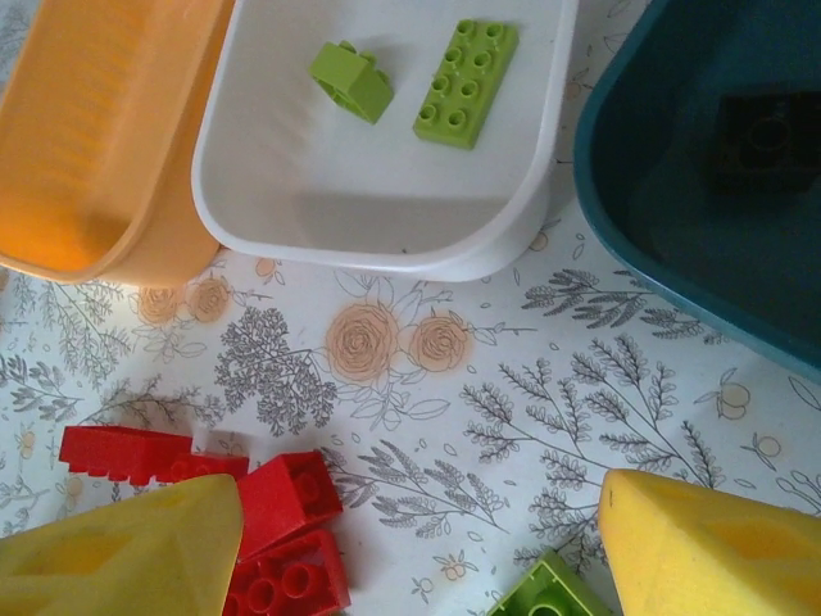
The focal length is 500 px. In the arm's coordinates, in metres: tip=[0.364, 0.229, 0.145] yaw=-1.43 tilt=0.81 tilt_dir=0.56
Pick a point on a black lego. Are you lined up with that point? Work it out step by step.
Black lego: at (767, 128)
Spot straight below the gripper: (538, 472)
Error right in the image ≈ 0.097 m
Error up in the image ≈ 0.119 m
Image right, in the arm's axes = (cos(yaw), sin(yaw)) = (cos(-1.43), sin(-1.43)) = (0.140, -0.990)
Image up, in the arm's axes = (-sin(yaw), cos(yaw)) = (0.990, 0.140)
Move = error right × image right + error up × image up = 0.097 × (0.140, -0.990) + 0.119 × (0.990, 0.140) = (0.131, -0.079) m
Target = tip + move = (0.364, 0.229) + (0.131, -0.079) = (0.495, 0.150) m
Length of the move = √(0.131² + (-0.079)²) = 0.153 m
Lined up (within 0.02 m)? 0.153 ≥ 0.02, so no
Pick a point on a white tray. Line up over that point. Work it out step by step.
White tray: at (271, 204)
Spot straight below the gripper: (538, 472)
Error right in the image ≈ -0.123 m
Error up in the image ≈ 0.136 m
Image right, in the arm's axes = (cos(yaw), sin(yaw)) = (cos(-1.43), sin(-1.43)) = (0.140, -0.990)
Image up, in the arm's axes = (-sin(yaw), cos(yaw)) = (0.990, 0.140)
Move = error right × image right + error up × image up = -0.123 × (0.140, -0.990) + 0.136 × (0.990, 0.140) = (0.117, 0.141) m
Target = tip + move = (0.364, 0.229) + (0.117, 0.141) = (0.481, 0.370) m
Length of the move = √(0.117² + 0.141²) = 0.183 m
Lined up before the move (within 0.02 m)? 0.183 ≥ 0.02, so no
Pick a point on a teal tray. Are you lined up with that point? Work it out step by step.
Teal tray: at (642, 193)
Spot straight below the gripper: (538, 472)
Error right in the image ≈ 0.054 m
Error up in the image ≈ 0.111 m
Image right, in the arm's axes = (cos(yaw), sin(yaw)) = (cos(-1.43), sin(-1.43)) = (0.140, -0.990)
Image up, in the arm's axes = (-sin(yaw), cos(yaw)) = (0.990, 0.140)
Move = error right × image right + error up × image up = 0.054 × (0.140, -0.990) + 0.111 × (0.990, 0.140) = (0.117, -0.038) m
Target = tip + move = (0.364, 0.229) + (0.117, -0.038) = (0.481, 0.191) m
Length of the move = √(0.117² + (-0.038)²) = 0.123 m
Lined up (within 0.02 m)? 0.123 ≥ 0.02, so no
